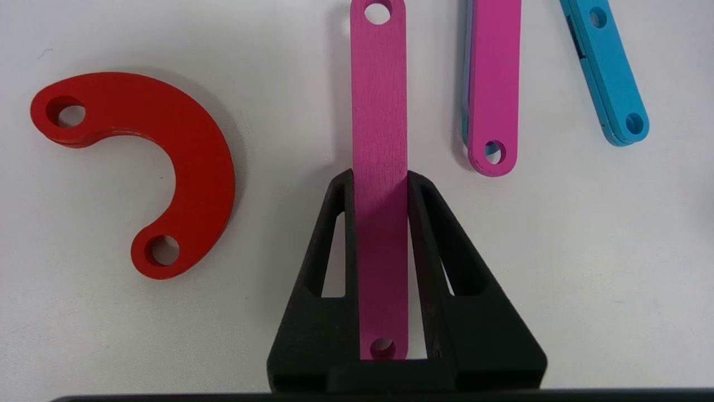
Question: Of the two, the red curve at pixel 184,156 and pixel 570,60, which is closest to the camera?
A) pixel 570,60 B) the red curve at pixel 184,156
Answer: B)

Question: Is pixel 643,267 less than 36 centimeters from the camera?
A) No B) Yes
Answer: B)

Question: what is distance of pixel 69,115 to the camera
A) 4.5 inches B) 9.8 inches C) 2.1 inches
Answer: A)

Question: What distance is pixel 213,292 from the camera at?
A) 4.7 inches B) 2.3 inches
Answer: A)

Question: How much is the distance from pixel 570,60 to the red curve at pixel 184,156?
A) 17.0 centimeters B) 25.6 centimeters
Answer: A)

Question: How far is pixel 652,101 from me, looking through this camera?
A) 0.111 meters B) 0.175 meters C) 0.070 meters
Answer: B)

